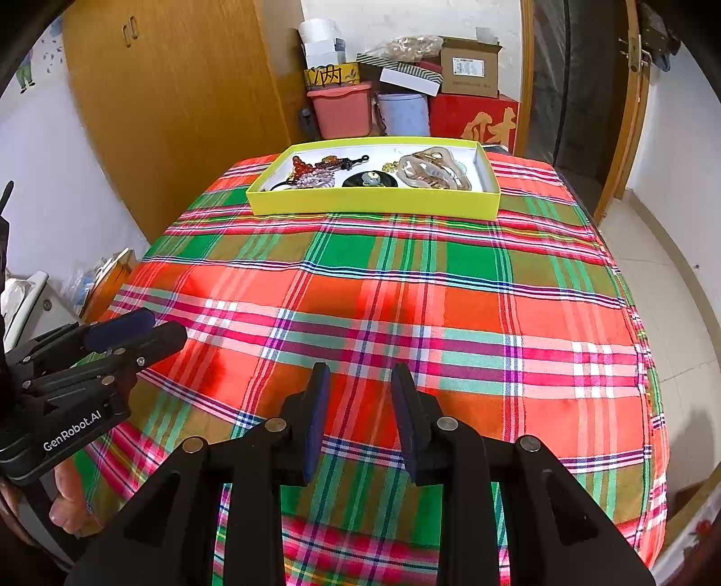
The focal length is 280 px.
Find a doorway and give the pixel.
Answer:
[581, 81]

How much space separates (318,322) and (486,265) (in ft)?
0.479

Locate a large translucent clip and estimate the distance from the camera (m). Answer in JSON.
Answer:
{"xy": [433, 174], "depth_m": 0.264}

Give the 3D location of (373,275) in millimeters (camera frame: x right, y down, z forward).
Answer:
(12, -22, 225)

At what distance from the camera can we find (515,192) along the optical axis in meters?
0.282

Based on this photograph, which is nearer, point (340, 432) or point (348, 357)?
point (340, 432)

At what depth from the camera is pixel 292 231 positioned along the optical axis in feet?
0.913

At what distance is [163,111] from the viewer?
1.803 ft

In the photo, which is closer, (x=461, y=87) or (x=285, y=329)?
(x=285, y=329)

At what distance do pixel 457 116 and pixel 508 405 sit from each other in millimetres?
1142

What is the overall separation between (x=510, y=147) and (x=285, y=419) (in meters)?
1.345

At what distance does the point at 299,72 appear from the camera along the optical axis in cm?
71.2

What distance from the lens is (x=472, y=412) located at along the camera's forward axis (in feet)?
0.483

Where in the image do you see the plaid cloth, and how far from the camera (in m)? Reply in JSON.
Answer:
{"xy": [406, 293], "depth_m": 0.209}

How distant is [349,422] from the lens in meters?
0.154

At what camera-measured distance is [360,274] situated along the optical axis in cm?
22.8

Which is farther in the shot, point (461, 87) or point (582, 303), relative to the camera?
point (461, 87)

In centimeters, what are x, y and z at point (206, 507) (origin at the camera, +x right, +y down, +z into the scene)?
(-4.0, 5.4, 5.0)

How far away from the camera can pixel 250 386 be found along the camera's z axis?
176mm

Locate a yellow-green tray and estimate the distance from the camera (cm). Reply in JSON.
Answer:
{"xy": [374, 203], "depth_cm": 26.8}

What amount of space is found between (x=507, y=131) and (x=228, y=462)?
1338mm
